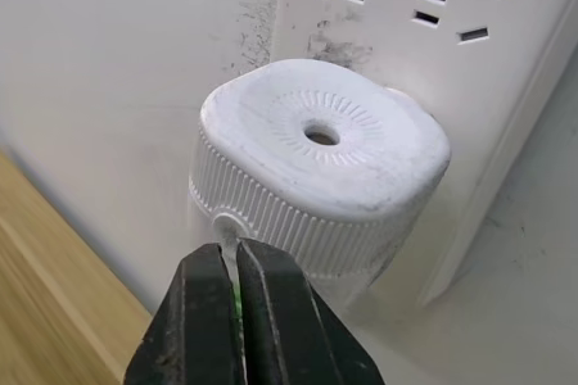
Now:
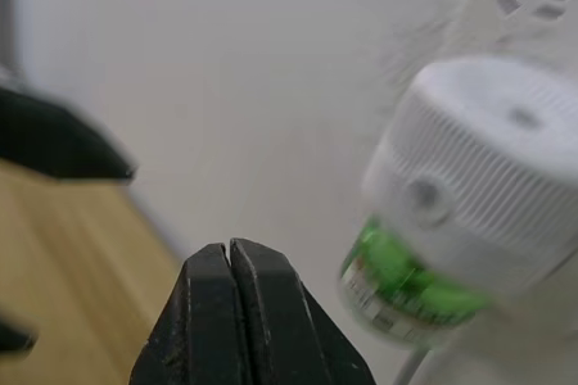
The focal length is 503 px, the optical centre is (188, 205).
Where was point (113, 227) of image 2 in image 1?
[32, 229]
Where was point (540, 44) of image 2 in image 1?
[353, 31]
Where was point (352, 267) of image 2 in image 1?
hidden
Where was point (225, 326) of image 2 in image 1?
on the gripper
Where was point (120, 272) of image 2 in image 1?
[41, 277]
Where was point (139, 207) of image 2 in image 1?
[59, 202]
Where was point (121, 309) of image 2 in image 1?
[44, 318]
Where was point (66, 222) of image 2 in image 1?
out of view
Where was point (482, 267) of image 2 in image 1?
hidden
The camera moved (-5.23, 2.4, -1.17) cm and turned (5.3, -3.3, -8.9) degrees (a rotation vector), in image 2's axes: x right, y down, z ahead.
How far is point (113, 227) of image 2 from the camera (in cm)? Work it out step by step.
In image 1: (32, 229)
Lens distortion: small
With the camera's turn undone = (32, 229) rotated by (-5.3, 3.3, 8.9) degrees = (57, 253)
Parallax in x = 57 − 113 = -56 px
Pixels from centre = 57 − 188 = -131 px
Depth = (focal length × move right − pixels from centre × move ahead) ÷ parallax = (503 × (-5.23) − (-131) × (-1.17)) ÷ (-56) = (-2630.69 − 153.27) ÷ (-56) = -2783.96 ÷ (-56) = 49.7 cm
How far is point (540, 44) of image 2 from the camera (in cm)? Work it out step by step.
In image 1: (353, 31)
Lens distortion: too large to triangulate
Depth by eye ≈ 16.8 cm
